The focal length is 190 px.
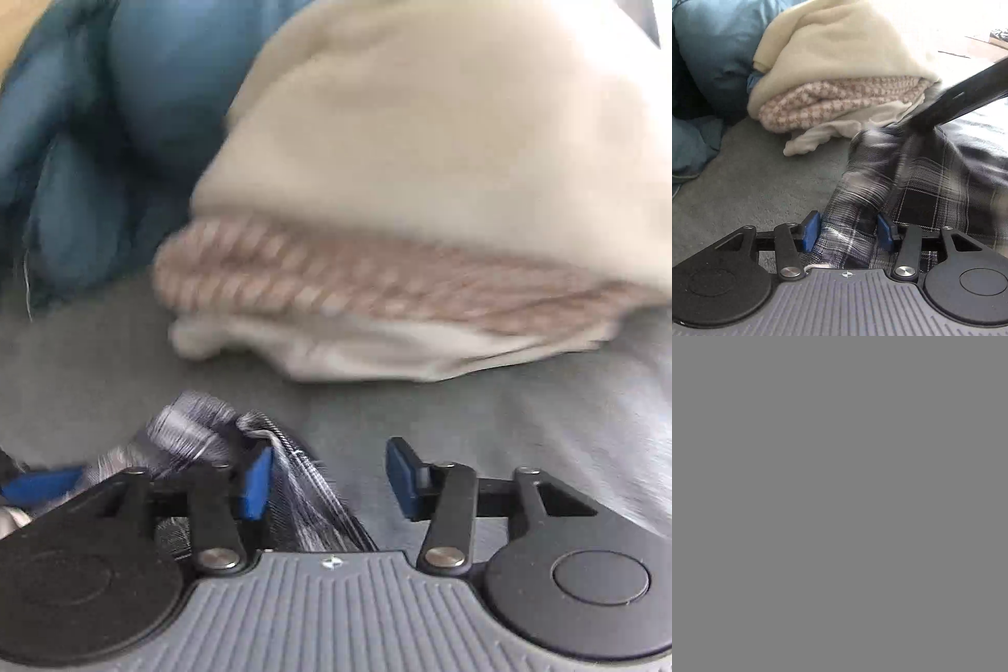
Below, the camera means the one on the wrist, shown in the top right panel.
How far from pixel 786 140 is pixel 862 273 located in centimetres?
24.5

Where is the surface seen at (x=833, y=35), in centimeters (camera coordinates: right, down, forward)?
(-1.2, -20.2, 24.8)

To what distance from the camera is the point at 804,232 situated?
0.100 meters

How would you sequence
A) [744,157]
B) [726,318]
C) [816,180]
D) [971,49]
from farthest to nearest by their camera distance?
1. [971,49]
2. [744,157]
3. [816,180]
4. [726,318]

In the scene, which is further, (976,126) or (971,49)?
(971,49)

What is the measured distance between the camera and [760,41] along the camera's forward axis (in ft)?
0.921

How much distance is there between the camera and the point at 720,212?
0.621 ft

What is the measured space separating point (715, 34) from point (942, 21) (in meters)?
2.173

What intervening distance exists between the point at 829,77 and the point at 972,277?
0.855ft

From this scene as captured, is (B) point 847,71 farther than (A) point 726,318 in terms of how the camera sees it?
Yes

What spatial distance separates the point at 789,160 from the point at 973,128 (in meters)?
0.292

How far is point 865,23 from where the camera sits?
0.250 meters

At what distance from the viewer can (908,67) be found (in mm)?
288

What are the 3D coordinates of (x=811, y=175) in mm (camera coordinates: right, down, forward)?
(-33, 9, 222)

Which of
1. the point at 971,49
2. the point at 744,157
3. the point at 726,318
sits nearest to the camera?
the point at 726,318

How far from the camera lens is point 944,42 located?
50.24 inches

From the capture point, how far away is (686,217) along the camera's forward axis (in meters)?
0.186

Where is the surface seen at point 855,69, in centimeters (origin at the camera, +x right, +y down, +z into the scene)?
(2.1, -14.0, 25.2)

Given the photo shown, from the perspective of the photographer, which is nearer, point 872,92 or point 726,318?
point 726,318

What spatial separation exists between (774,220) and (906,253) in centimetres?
14.2

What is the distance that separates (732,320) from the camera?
0.035 metres

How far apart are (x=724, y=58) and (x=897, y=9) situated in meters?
0.329

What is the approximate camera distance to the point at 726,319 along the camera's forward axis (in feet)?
0.115
